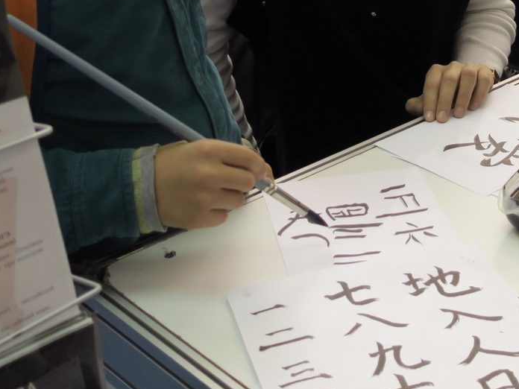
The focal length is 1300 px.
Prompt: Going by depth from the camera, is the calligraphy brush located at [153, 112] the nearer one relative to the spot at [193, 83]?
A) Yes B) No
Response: A) Yes

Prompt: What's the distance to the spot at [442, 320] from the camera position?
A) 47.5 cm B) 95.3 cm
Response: B) 95.3 cm

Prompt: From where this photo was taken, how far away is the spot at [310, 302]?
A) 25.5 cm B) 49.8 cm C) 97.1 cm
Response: C) 97.1 cm

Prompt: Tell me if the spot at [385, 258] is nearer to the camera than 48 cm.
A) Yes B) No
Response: B) No

